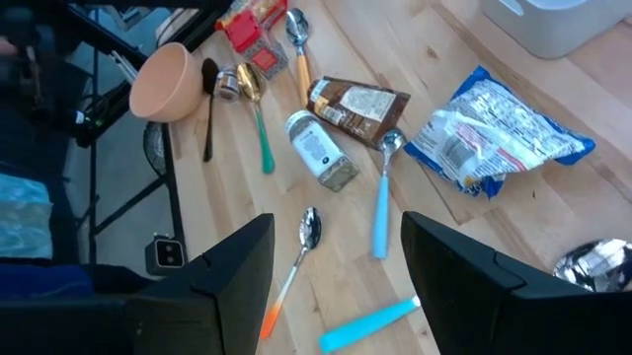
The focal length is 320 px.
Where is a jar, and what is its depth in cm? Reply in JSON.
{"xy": [332, 168], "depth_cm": 36.6}
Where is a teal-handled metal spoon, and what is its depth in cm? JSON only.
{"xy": [251, 79], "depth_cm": 51.8}
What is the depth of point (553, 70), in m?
0.321
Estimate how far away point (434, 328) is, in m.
0.085
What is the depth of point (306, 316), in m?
0.369
